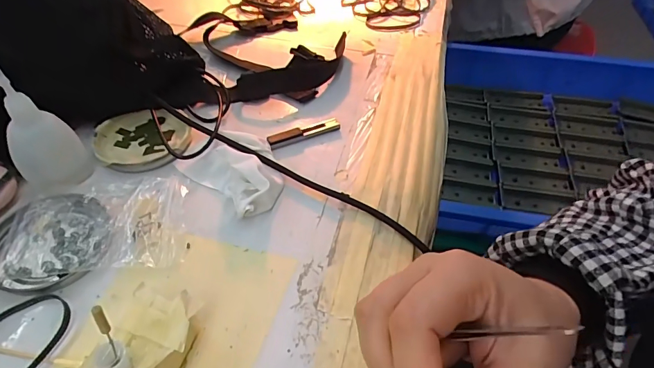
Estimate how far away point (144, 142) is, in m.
0.345
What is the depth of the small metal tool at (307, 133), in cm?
36.7
